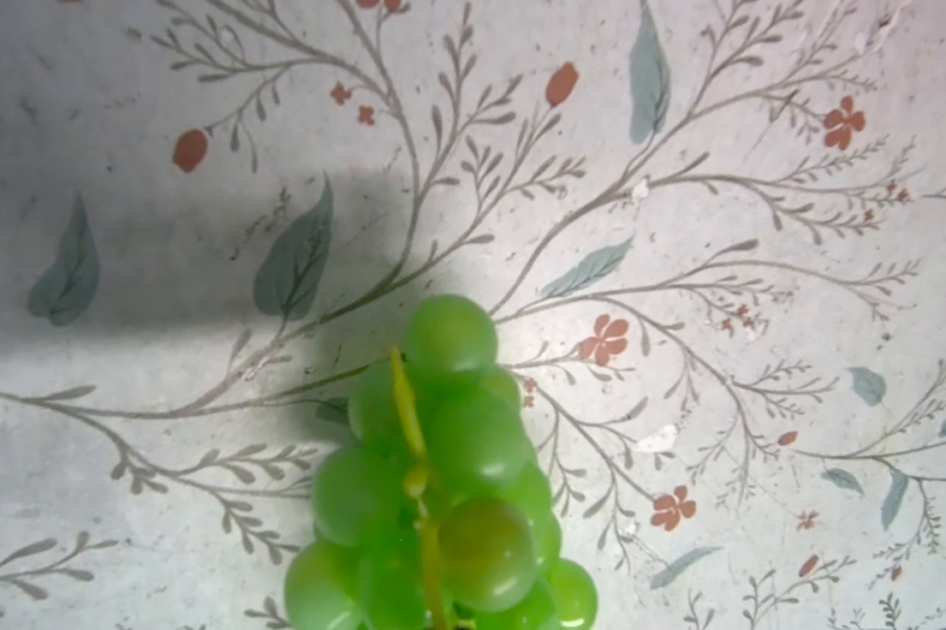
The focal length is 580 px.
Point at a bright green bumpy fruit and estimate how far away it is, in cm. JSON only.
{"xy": [490, 573], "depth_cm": 9.8}
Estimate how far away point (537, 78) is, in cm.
13.3
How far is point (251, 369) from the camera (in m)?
0.138
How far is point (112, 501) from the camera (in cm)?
13.9
